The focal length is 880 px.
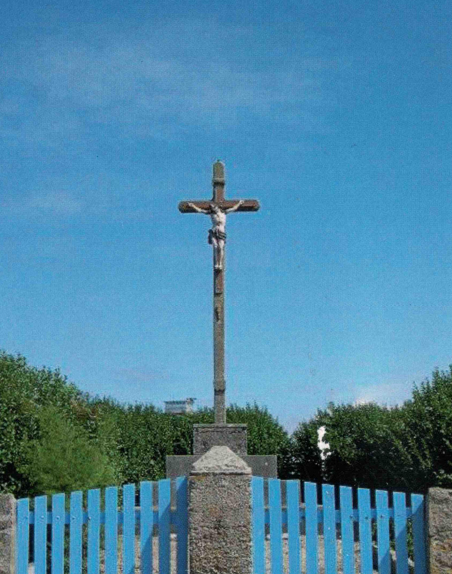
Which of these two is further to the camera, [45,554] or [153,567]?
[153,567]

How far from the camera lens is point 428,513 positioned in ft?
28.6

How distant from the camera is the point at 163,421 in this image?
1858 centimetres

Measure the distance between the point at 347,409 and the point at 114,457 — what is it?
4.99 metres

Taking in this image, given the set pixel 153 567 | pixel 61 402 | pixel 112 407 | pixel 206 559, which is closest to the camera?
pixel 206 559

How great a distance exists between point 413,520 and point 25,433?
608 centimetres

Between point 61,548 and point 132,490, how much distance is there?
0.92 m

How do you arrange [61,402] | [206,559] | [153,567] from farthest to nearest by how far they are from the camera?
1. [61,402]
2. [153,567]
3. [206,559]

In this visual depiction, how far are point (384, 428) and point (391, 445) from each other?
705 millimetres

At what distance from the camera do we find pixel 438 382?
41.7ft

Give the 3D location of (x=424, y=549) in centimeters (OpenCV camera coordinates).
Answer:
(199, 263, 886)

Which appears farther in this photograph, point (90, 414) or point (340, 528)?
point (90, 414)

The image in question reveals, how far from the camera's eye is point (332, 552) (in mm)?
8869

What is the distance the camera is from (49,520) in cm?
888

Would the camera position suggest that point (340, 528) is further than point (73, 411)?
No

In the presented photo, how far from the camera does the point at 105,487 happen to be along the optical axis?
10.1 meters

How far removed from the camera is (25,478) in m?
12.4

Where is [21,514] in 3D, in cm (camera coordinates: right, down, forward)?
(-204, 228, 881)

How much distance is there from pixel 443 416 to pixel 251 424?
6896mm

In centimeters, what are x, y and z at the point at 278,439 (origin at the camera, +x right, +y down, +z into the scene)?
(109, 315, 1826)

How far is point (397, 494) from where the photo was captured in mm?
8931

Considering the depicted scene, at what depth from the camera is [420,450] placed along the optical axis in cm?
1228

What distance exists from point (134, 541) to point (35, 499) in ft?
3.56
